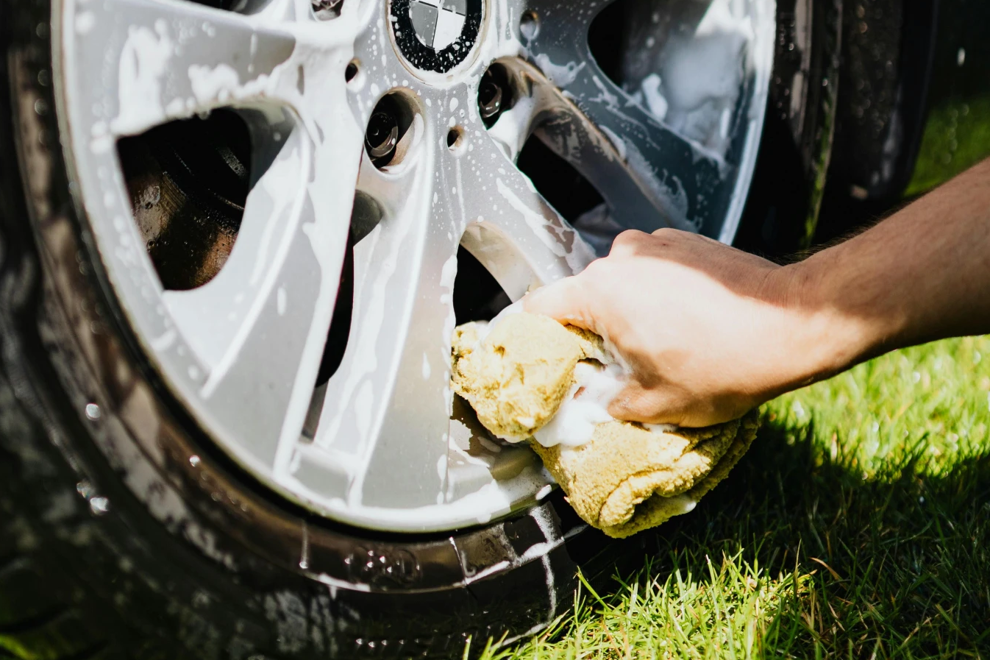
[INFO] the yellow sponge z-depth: 91 cm
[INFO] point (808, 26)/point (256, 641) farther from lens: Point (808, 26)
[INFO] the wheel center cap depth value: 91 cm
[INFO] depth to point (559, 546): 93 cm
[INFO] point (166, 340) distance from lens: 79 cm
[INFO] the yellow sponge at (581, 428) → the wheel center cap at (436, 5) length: 21 cm
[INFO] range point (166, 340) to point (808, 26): 43 cm
